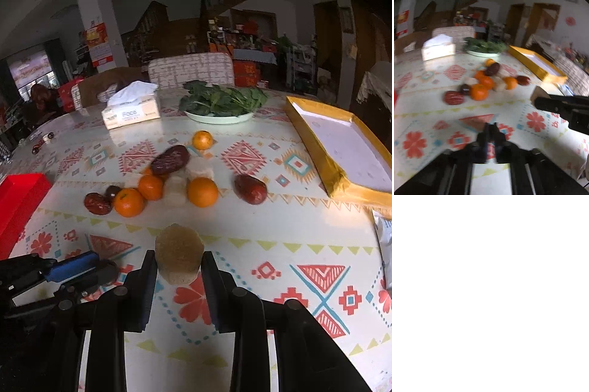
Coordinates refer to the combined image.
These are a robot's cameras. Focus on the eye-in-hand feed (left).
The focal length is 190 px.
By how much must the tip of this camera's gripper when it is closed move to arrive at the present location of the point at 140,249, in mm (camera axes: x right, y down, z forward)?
(-47, 13, 62)

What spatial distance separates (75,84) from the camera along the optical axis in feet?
6.338

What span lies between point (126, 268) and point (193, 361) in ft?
0.378

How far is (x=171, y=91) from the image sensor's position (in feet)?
1.924

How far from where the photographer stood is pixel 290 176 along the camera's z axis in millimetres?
245

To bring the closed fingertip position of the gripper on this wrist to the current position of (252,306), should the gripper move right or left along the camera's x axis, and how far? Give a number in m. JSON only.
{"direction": "right", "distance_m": 0.037}

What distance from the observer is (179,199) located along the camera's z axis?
0.684 feet

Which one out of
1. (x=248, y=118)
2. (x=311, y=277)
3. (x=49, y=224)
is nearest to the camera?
(x=311, y=277)

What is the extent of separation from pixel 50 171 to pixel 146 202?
0.984 feet

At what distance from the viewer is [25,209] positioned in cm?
22.7

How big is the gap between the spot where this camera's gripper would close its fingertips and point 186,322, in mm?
66

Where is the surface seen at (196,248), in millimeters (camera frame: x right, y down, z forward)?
(1, 32, 111)

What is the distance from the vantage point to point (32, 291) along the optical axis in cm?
14.7

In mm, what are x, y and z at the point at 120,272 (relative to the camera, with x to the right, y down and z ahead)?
(-78, 79, 171)

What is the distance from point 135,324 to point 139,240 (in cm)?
14.3

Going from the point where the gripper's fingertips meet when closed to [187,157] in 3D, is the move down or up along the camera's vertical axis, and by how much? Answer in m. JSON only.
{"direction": "up", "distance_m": 0.091}

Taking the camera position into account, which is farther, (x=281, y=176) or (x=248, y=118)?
(x=248, y=118)

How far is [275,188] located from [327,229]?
90 mm

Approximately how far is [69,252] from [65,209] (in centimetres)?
8.8

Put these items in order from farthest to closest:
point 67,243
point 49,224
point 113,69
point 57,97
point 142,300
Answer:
1. point 57,97
2. point 113,69
3. point 49,224
4. point 67,243
5. point 142,300

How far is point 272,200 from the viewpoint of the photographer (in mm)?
219

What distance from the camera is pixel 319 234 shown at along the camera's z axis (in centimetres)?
17.8

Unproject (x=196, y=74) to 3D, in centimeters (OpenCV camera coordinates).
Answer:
(1.4, -57.9, 74.9)

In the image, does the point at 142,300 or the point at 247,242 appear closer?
the point at 142,300

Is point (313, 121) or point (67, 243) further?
point (313, 121)

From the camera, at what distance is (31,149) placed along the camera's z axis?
48.6 cm

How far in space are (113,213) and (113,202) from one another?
1.4 cm
